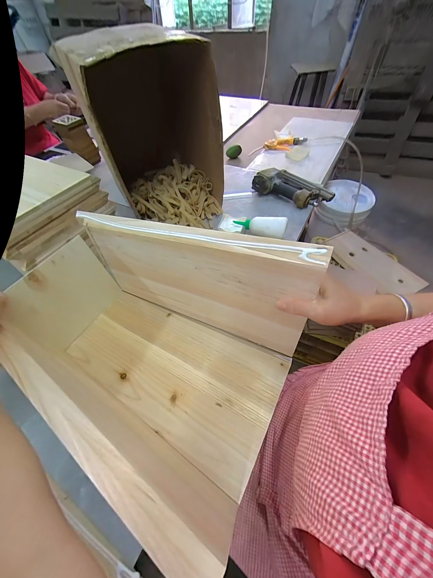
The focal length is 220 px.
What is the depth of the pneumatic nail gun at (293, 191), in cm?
74.2
